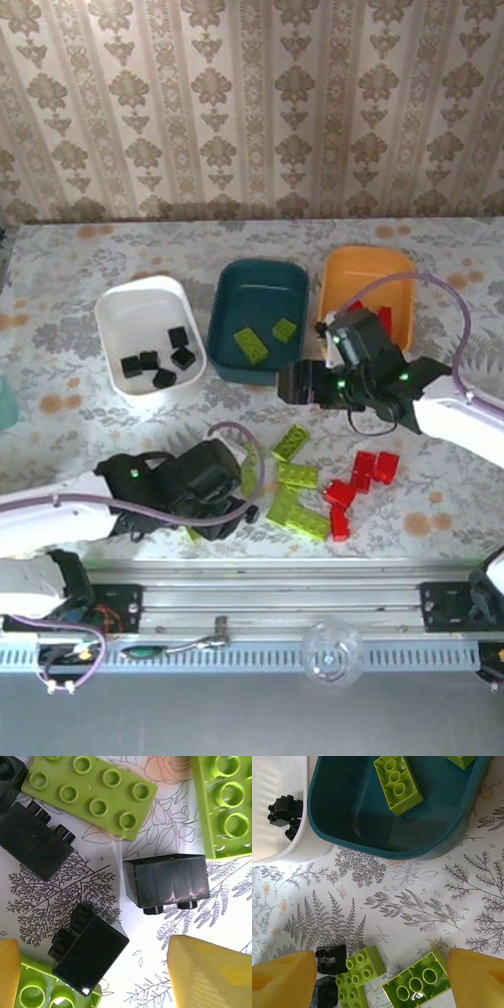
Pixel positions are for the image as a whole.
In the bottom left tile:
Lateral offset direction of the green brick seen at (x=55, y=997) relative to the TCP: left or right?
left
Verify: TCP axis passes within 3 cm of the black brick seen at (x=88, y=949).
yes
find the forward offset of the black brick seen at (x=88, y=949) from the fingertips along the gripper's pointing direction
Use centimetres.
about 1.6 cm
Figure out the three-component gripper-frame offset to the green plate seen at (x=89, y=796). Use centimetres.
0.2 cm to the left, 3.8 cm up, 6.5 cm forward
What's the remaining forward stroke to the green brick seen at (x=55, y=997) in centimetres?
about 1.9 cm
